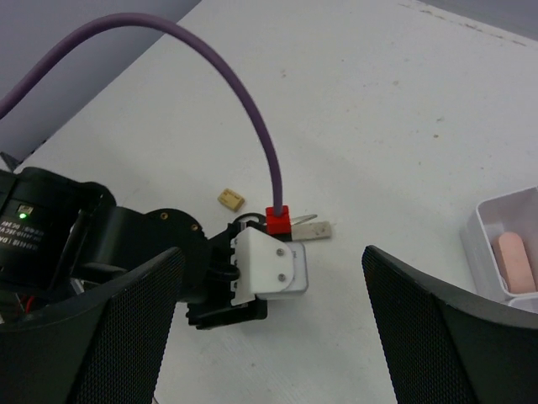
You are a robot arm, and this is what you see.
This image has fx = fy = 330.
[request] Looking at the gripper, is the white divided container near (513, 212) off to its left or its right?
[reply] Pretty sure it's right.
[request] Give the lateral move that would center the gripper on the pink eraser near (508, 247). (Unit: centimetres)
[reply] I'd say 23.5 centimetres right.
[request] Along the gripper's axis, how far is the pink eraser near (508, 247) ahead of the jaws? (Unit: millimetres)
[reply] It's 97 millimetres.
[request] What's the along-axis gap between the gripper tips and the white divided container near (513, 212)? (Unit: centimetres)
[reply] It's 13.1 centimetres.
